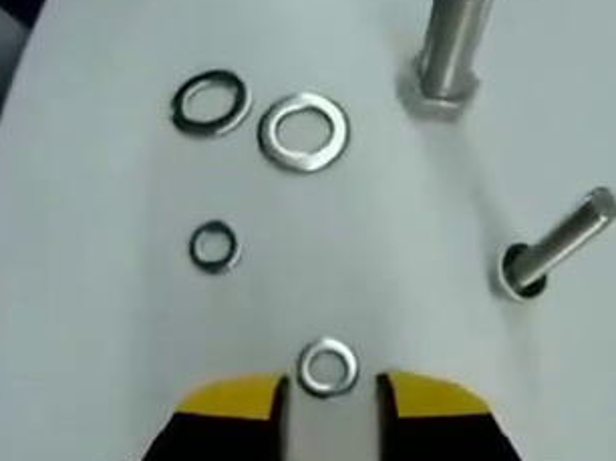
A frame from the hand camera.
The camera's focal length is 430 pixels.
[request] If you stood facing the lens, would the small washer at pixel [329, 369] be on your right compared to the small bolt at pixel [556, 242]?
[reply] yes
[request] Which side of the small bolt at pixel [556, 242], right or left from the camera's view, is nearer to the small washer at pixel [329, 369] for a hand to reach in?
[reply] left
